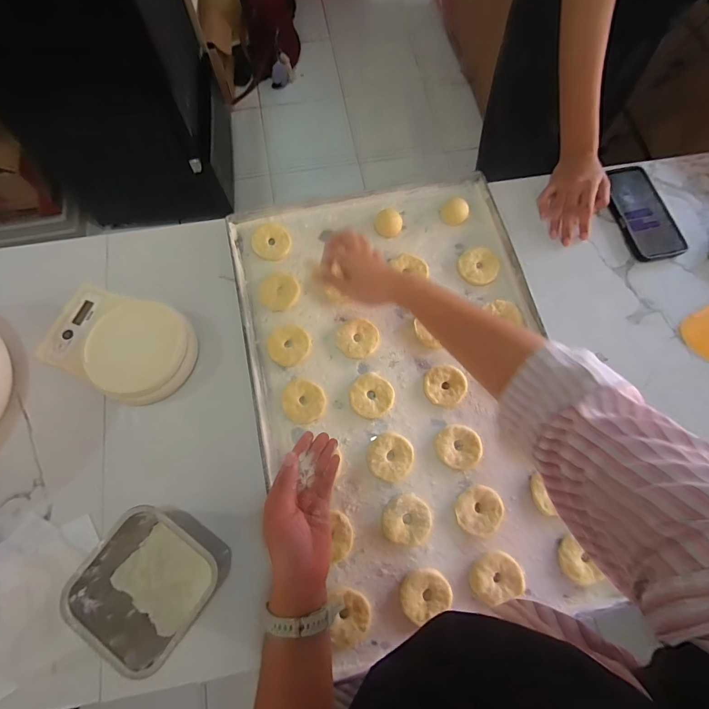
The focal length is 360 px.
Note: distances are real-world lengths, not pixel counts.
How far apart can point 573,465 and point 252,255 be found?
1.585 ft

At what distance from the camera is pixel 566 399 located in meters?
0.32

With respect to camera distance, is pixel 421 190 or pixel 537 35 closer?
pixel 421 190

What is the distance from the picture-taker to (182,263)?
1.838 feet

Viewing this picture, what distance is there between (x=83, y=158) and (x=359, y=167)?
1.01m

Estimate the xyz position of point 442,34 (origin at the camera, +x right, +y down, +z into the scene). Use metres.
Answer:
(0.449, -1.627, 1.875)

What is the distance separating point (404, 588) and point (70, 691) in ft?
1.26

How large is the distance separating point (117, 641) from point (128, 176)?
1.44 meters

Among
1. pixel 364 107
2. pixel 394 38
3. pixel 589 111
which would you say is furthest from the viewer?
pixel 394 38

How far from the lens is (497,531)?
0.44 metres

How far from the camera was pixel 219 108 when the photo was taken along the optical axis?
4.865 feet

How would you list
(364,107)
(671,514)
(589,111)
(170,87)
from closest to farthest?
(671,514)
(589,111)
(170,87)
(364,107)

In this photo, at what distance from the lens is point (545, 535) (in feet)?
1.43

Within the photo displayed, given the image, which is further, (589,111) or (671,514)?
(589,111)

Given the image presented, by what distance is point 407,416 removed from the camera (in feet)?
1.60

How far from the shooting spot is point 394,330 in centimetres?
52.5

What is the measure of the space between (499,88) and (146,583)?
44.41 inches

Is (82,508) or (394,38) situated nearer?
(82,508)

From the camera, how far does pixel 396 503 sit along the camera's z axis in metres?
0.44

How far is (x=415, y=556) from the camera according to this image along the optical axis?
431 mm

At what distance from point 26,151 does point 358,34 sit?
64.00 inches

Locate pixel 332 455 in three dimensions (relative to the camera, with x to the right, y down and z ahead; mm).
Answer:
(-24, 112, 401)

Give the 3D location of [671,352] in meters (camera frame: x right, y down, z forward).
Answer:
(0.451, -0.002, 0.517)
